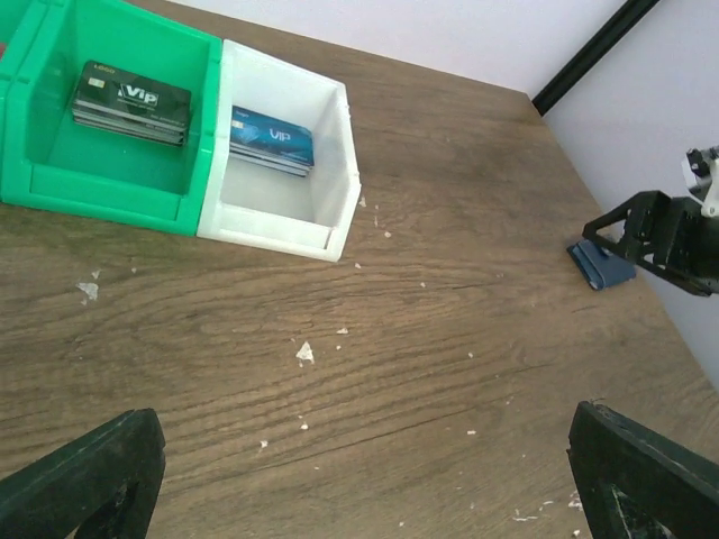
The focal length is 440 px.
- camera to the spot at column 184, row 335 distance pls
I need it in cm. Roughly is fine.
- 32 cm
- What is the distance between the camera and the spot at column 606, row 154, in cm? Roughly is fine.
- 80 cm
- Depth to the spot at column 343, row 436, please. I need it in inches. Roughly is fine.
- 13 in
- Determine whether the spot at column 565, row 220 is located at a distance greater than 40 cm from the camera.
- yep
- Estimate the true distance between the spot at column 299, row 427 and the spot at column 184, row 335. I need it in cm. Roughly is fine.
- 11 cm
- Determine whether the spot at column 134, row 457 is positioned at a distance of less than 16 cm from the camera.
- yep
